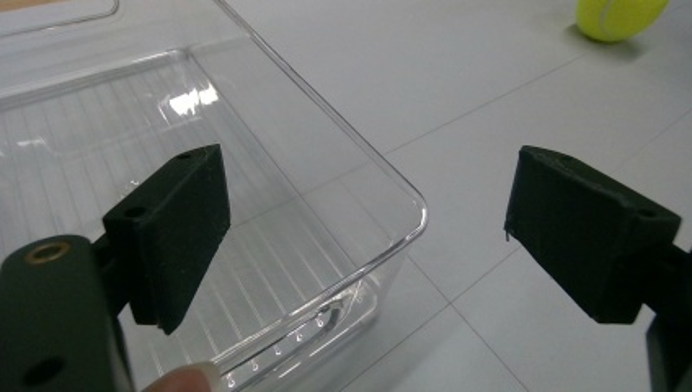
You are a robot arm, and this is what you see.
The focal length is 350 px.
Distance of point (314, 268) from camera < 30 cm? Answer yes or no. Yes
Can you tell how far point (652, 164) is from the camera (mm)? The depth is 234 mm.
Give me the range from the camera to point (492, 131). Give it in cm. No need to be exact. About 24 cm.
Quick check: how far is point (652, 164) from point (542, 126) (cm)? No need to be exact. Roughly 7 cm.
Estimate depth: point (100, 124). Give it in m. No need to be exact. Estimated at 0.21 m.
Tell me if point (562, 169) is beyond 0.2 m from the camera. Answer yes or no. No
